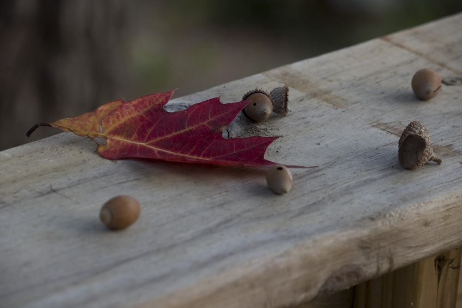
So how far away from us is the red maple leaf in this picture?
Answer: 31.4 cm
